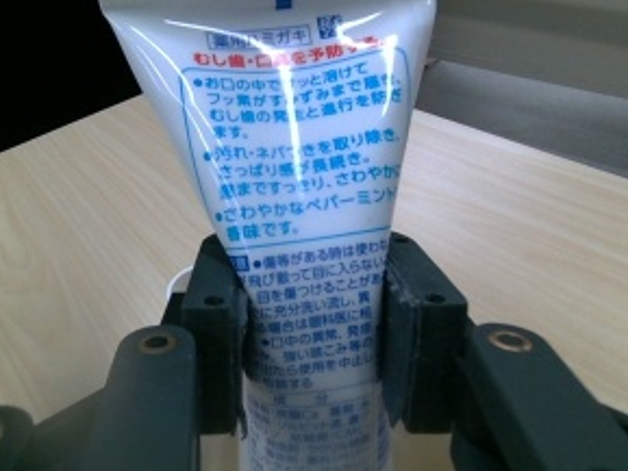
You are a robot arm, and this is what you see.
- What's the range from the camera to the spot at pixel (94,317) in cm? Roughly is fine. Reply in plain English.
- Estimated at 27 cm.
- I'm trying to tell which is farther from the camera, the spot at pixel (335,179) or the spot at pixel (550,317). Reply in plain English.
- The spot at pixel (550,317) is further.
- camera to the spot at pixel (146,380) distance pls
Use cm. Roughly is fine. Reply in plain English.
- That's 6 cm.
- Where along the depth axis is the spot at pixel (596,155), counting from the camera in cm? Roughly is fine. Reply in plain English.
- 142 cm or so.
